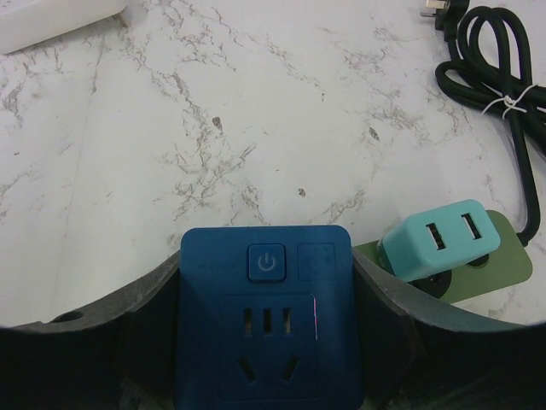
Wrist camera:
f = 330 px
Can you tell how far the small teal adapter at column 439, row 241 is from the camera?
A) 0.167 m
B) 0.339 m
A
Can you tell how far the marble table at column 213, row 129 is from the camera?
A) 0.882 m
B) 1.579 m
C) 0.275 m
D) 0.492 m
C
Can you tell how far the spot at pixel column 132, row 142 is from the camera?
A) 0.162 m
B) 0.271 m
B
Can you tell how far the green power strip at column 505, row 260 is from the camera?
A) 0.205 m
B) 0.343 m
A
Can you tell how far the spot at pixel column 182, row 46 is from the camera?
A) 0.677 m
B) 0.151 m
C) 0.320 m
C
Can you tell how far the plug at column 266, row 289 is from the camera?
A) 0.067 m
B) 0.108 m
B
